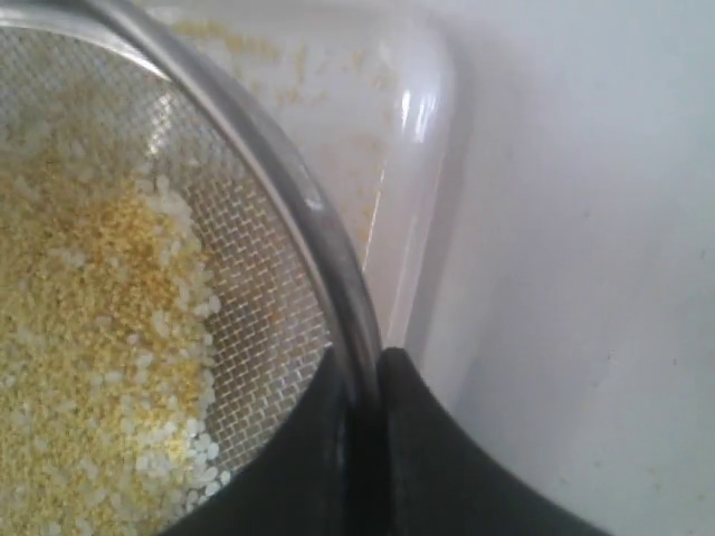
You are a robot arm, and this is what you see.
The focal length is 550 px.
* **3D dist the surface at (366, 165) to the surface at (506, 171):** 4.4 cm
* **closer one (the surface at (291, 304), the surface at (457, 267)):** The surface at (291, 304)
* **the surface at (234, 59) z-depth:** 18.0 cm
